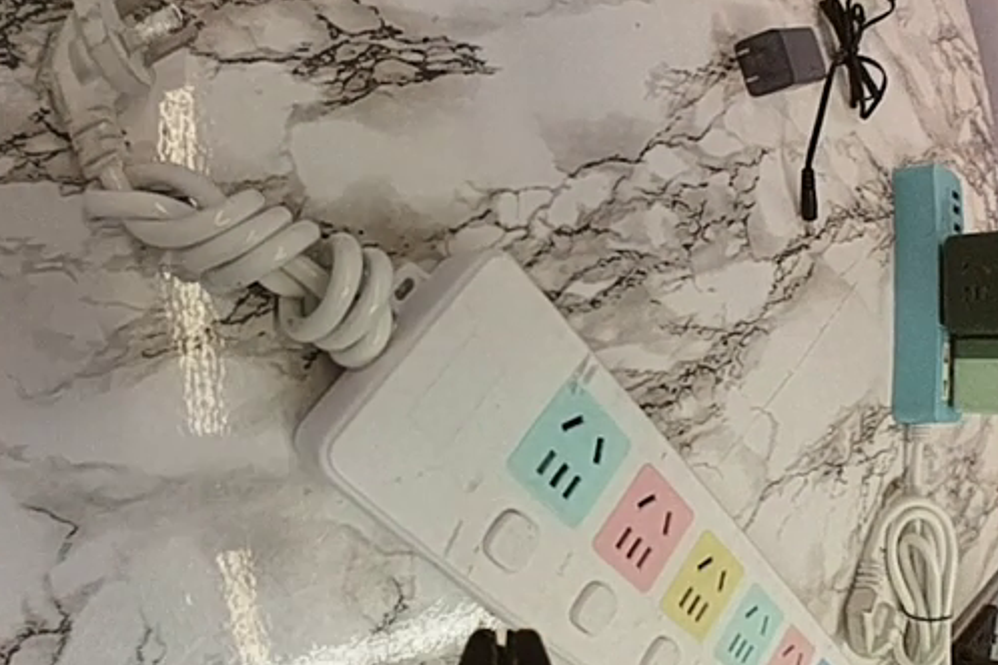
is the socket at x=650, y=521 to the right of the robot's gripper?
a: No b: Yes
b: Yes
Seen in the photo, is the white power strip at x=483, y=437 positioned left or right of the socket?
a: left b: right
a: left
